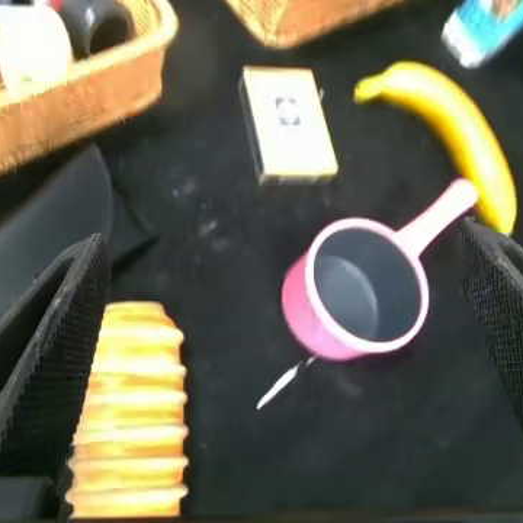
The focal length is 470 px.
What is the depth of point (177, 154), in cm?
35.1
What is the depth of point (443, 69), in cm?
47.7
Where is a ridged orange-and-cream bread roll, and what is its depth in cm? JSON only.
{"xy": [128, 462], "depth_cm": 23.5}
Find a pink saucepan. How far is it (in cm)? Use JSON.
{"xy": [355, 289], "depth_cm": 35.3}
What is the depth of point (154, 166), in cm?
34.2
